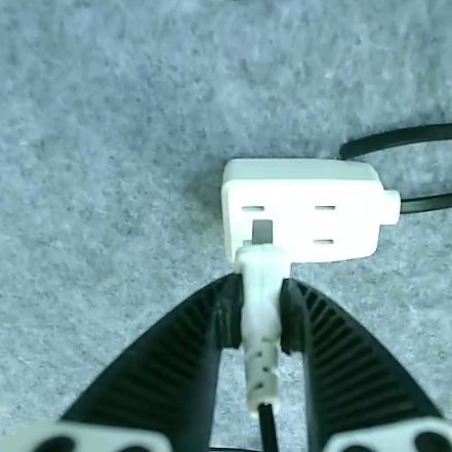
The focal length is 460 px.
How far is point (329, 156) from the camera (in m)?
0.156
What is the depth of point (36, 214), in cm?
16.9
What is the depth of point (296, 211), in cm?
14.0
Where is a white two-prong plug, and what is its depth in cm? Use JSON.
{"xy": [260, 303], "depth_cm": 12.3}
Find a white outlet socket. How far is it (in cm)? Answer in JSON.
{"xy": [305, 211], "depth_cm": 14.1}
